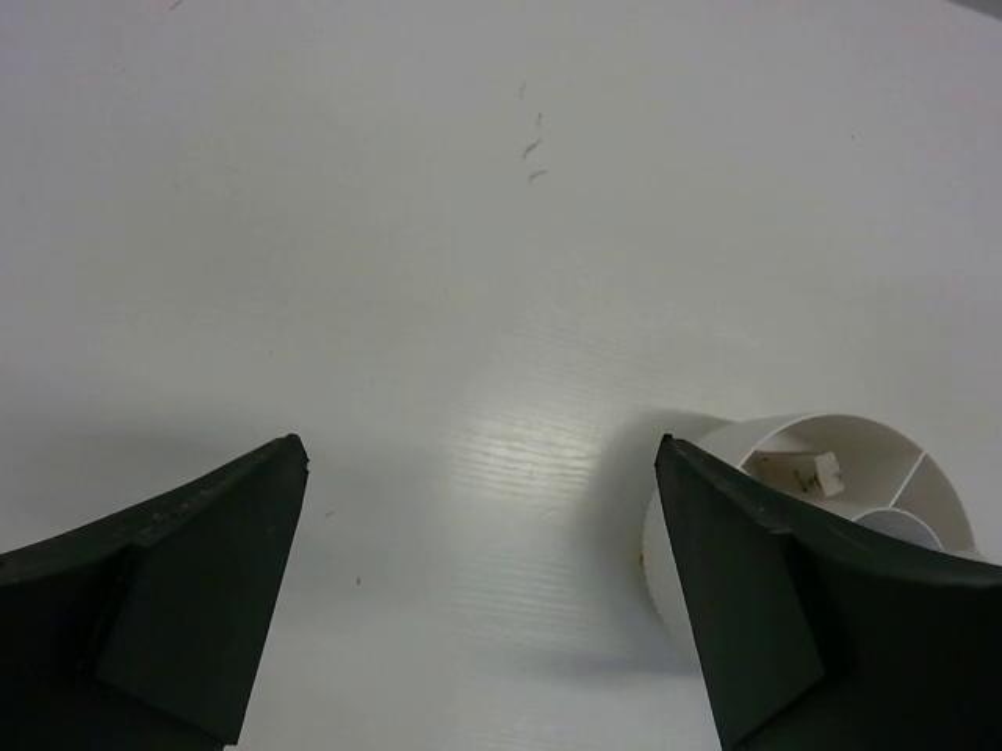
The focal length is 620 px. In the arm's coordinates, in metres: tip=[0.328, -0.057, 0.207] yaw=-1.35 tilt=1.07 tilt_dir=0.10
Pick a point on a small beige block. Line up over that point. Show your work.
Small beige block: at (814, 474)
Going straight down, the gripper lands at: (416, 476)
Gap right in the picture ≈ 0.188 m
Gap up in the picture ≈ -0.002 m
Picture right, in the arm's axes = (cos(yaw), sin(yaw)) = (cos(-1.35), sin(-1.35)) = (0.219, -0.976)
Picture up, in the arm's axes = (-sin(yaw), cos(yaw)) = (0.976, 0.219)
Move = gap right × picture right + gap up × picture up = 0.188 × (0.219, -0.976) + (-0.002) × (0.976, 0.219) = (0.039, -0.184) m
New position = tip + move = (0.328, -0.057) + (0.039, -0.184) = (0.367, -0.241) m
Distance to move = √(0.039² + (-0.184)²) = 0.188 m
Lined up to begin with (within 0.02 m)? 0.188 ≥ 0.02, so no
